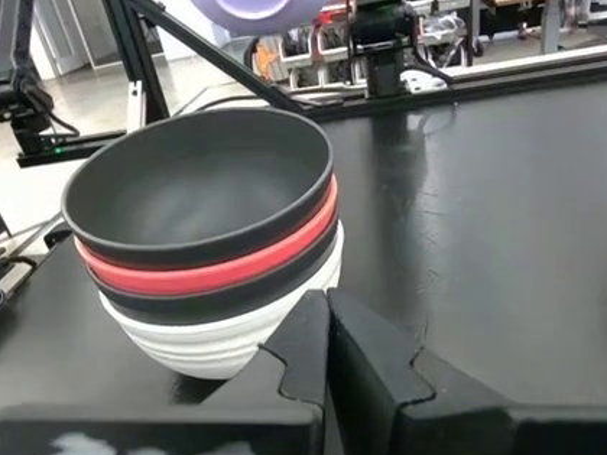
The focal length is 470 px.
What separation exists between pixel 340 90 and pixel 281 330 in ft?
2.289

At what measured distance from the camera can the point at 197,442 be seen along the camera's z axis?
0.035 metres

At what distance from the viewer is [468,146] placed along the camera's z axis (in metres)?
0.506

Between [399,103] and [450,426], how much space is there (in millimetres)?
640

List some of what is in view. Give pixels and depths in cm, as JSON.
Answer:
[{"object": "black bowl", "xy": [204, 182], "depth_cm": 32.1}]

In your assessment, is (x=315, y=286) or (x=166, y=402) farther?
(x=166, y=402)

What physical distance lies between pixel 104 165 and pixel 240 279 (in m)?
0.127

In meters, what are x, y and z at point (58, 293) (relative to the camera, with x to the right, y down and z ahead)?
(-0.215, 0.058, 0.399)

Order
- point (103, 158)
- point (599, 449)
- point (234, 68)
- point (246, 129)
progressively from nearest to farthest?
point (599, 449)
point (103, 158)
point (246, 129)
point (234, 68)

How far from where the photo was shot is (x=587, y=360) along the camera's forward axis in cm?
25.1

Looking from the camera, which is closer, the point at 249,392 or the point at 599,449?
the point at 599,449

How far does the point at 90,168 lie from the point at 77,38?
16.309ft

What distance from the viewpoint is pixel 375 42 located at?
0.638 metres

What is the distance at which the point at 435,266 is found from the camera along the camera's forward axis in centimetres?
34.1

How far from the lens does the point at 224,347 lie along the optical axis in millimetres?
233

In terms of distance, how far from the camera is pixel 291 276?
0.726 ft

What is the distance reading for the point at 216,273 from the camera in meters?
0.203

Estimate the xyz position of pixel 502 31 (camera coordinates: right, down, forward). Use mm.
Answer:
(1372, -1363, 3316)
